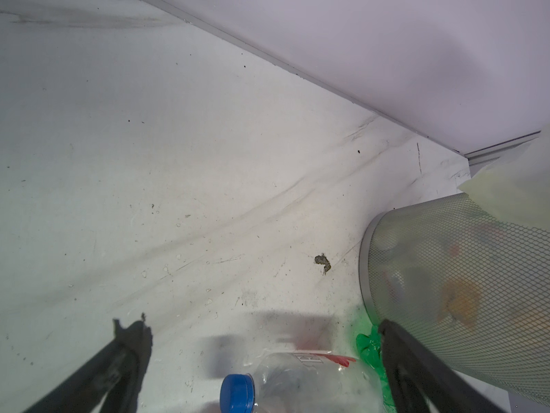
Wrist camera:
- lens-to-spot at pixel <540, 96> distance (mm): 470
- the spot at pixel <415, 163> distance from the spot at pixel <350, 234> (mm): 271
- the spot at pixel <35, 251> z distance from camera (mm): 178
